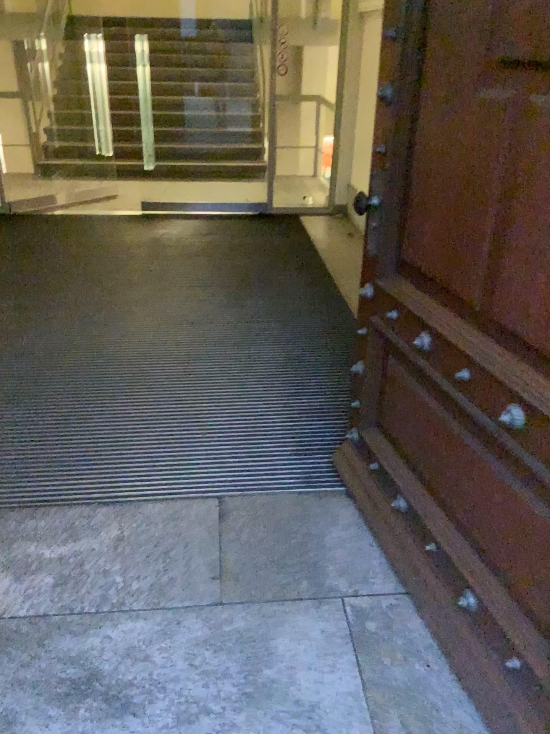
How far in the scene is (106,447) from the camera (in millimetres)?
2514

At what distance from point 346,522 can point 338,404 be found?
806 millimetres

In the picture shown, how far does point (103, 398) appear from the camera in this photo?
2.86 metres

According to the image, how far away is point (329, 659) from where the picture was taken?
166cm

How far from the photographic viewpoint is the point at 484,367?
147cm

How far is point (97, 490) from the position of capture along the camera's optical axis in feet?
7.42

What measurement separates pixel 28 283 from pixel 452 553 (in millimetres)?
3427

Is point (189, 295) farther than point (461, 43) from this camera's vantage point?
Yes

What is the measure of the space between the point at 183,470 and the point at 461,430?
117cm

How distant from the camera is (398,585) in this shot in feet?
6.20

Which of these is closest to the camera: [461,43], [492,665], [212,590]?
[461,43]

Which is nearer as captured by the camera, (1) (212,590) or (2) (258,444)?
(1) (212,590)

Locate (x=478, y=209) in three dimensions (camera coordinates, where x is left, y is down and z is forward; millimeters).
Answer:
(-481, -351, 1429)

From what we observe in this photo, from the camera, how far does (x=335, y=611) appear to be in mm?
1801

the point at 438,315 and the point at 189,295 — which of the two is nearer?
the point at 438,315

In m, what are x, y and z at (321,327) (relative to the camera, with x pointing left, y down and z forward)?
(-0.28, -0.19, 3.61)

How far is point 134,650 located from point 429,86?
1.71m

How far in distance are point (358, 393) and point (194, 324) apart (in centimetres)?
158

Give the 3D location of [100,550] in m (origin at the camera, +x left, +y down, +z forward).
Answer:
(0.57, 0.63, 1.99)

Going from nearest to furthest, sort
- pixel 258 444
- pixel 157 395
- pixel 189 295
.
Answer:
pixel 258 444 → pixel 157 395 → pixel 189 295

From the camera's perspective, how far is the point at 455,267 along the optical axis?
1564 mm

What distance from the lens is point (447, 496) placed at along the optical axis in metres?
1.74

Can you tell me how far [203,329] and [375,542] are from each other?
1858 mm
